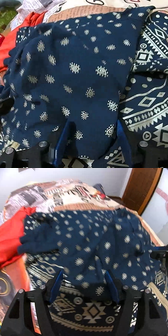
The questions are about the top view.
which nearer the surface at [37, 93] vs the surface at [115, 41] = surface at [37, 93]
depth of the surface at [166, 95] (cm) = 12.4
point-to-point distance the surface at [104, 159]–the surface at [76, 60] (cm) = 11.3
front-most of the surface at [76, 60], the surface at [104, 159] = surface at [104, 159]
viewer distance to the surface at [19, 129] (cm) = 13.6
